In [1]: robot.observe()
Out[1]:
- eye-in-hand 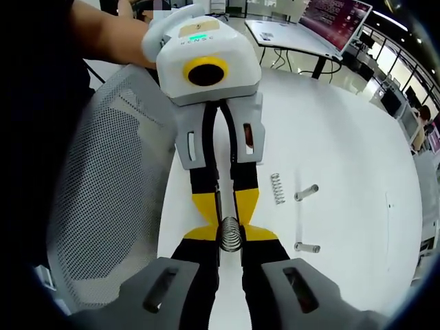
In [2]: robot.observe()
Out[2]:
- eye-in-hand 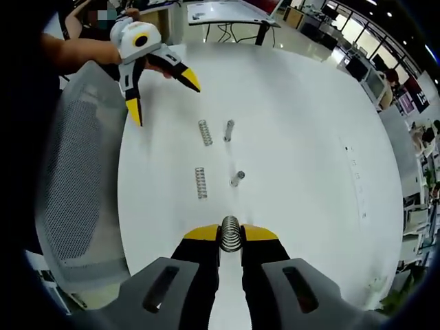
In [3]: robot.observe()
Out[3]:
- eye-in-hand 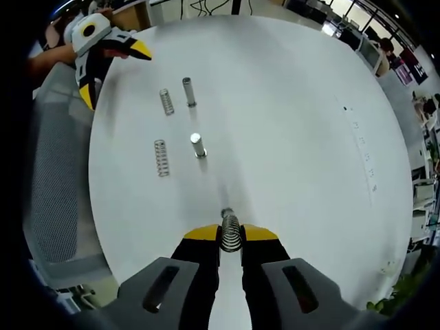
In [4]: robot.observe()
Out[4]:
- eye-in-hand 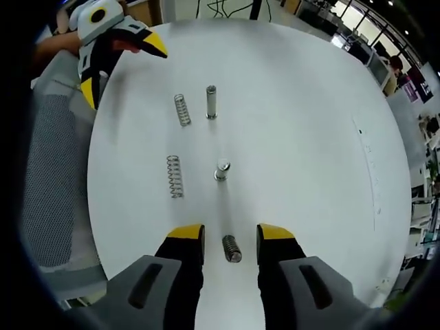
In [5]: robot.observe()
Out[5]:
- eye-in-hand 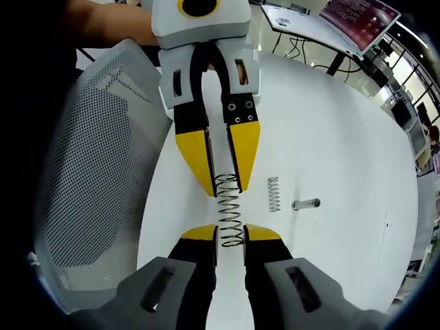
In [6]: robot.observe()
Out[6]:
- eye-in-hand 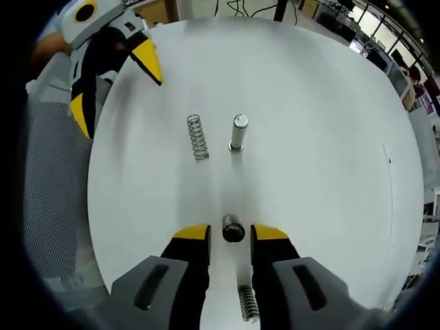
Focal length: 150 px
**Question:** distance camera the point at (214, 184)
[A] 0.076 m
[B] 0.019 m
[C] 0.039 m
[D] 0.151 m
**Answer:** [D]

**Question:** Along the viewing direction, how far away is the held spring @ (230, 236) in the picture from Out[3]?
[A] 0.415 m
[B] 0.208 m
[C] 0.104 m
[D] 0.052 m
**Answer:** [C]

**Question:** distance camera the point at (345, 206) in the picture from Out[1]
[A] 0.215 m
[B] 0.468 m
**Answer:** [A]

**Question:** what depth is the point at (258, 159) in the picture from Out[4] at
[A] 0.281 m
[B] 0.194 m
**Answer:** [B]

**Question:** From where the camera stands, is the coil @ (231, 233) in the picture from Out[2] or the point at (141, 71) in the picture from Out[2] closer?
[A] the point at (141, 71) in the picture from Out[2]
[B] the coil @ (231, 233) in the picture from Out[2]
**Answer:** [B]

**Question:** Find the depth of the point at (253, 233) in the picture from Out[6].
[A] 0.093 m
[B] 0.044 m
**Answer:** [A]

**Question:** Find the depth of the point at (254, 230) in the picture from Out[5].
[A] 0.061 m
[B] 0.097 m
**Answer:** [B]

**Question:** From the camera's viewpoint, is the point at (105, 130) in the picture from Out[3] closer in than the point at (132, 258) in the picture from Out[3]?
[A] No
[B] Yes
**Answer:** [A]

